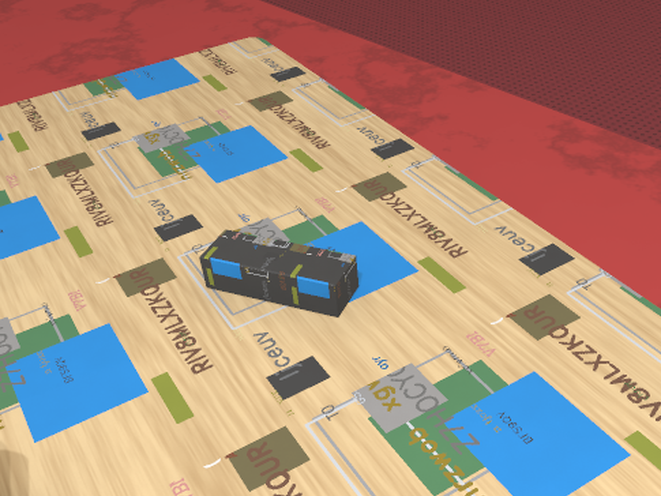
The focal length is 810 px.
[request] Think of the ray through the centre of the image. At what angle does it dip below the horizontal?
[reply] About 36°
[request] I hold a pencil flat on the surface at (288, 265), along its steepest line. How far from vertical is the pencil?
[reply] About 90°
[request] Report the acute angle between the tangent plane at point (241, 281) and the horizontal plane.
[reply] About 90°
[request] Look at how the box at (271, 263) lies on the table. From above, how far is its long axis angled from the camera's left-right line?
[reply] About 25°
